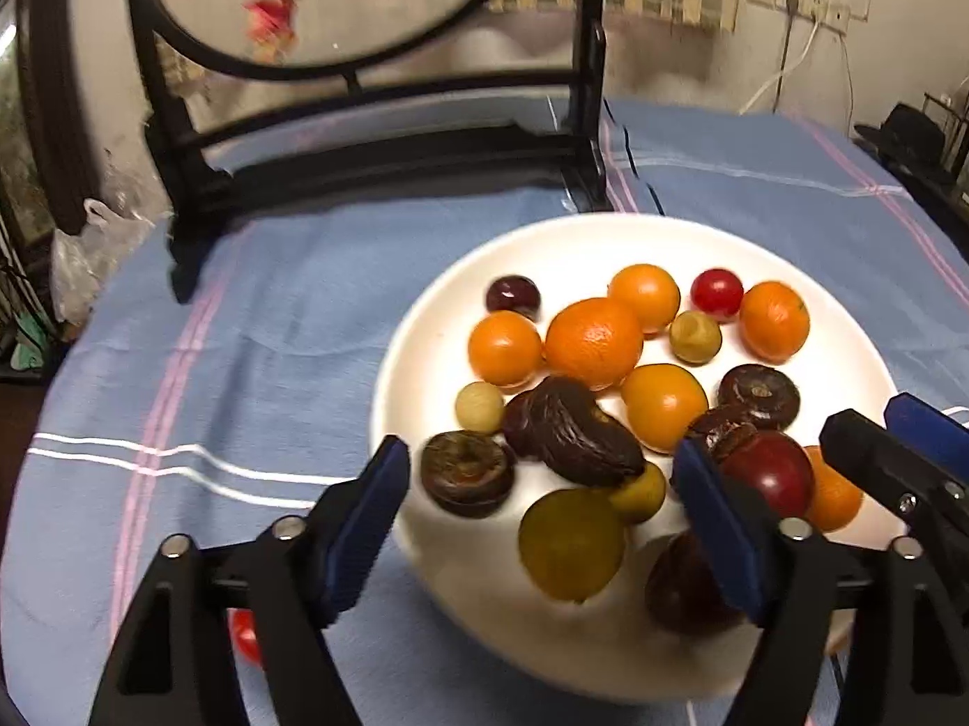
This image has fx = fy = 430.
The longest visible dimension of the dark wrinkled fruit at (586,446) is 4.7 cm.
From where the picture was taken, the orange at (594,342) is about 17.8 cm away.
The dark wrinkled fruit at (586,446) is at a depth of 14.6 cm.
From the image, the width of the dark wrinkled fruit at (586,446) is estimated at 2.8 cm.
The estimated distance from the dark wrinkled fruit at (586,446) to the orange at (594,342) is 4.9 cm.
